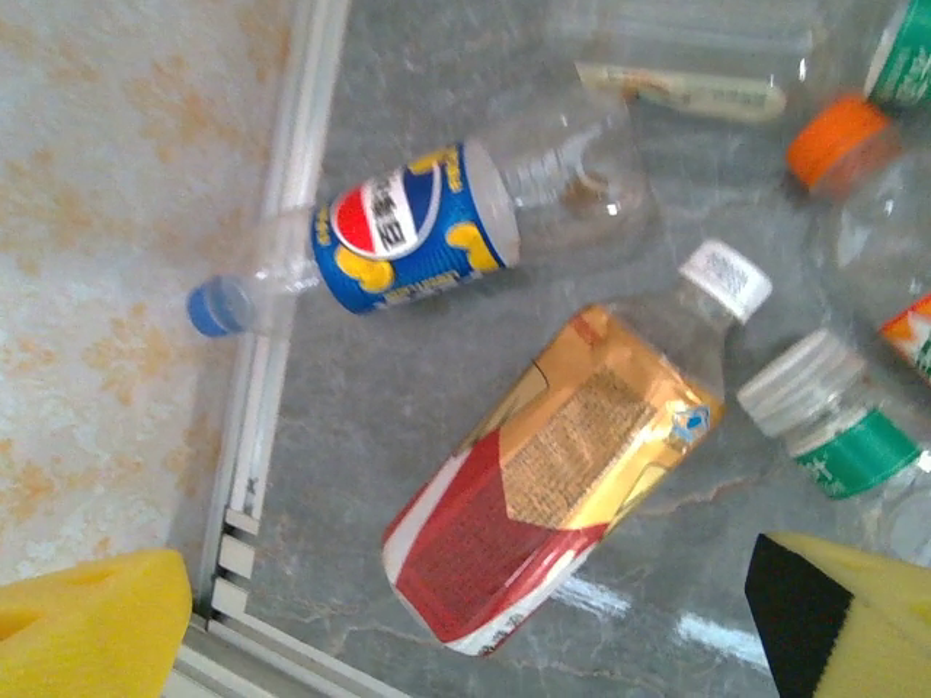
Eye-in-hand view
If someone denied that the red-and-gold labelled bottle @ 553,458 is farther from the camera than the metal edge rail @ 303,153, would they be right or wrong?
Answer:
right
Which side of the photo is the metal edge rail @ 303,153 on, left or right?
Answer:
left
Sideways bump of the metal edge rail @ 303,153 with the gripper: leading edge is left or right, camera view?
Answer:
left
Would it be correct to say the Pepsi-labelled bottle @ 424,226 sits farther from the lens than the metal edge rail @ 303,153?
Answer:
no
